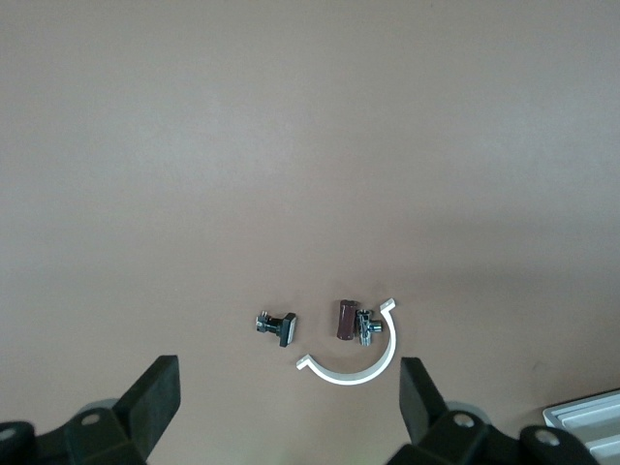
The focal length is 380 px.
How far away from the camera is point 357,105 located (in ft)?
1.91

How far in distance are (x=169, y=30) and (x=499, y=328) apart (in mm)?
719

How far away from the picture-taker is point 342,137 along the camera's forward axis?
0.59m

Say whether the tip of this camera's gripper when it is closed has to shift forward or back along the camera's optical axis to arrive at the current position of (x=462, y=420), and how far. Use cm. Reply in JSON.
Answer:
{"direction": "back", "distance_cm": 6.0}

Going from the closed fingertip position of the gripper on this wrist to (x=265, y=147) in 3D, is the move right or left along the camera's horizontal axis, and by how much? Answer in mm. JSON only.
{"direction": "left", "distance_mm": 65}

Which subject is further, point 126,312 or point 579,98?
point 126,312

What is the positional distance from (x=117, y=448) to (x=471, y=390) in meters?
0.68

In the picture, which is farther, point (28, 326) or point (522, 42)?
point (28, 326)

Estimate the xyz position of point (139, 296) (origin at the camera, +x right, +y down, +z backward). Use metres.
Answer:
(-0.303, 0.106, -0.655)

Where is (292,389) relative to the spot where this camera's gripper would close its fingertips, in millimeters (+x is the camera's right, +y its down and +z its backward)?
(-27, 209, -499)

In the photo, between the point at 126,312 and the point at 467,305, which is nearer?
the point at 467,305

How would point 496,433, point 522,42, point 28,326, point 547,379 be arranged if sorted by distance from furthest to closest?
1. point 28,326
2. point 547,379
3. point 522,42
4. point 496,433

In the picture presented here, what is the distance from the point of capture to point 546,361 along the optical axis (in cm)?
62.7

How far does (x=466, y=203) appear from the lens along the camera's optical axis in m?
0.60

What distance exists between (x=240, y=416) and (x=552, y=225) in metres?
0.62

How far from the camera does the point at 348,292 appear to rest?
0.63 m

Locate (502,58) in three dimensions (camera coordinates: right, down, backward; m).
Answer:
(0.284, -0.268, -0.559)

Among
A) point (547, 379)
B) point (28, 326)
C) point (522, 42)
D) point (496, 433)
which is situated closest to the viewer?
point (496, 433)

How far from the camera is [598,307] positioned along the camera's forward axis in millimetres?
608

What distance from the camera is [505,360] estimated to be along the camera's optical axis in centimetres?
63.1

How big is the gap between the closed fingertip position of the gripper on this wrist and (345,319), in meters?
0.46

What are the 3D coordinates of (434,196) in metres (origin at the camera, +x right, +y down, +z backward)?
(0.193, -0.065, -0.597)

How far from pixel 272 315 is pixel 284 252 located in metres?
0.11

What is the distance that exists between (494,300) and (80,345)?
730 millimetres

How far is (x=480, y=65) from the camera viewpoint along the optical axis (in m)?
0.56

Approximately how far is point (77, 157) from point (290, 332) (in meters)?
0.46

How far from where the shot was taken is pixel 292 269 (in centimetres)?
63.0
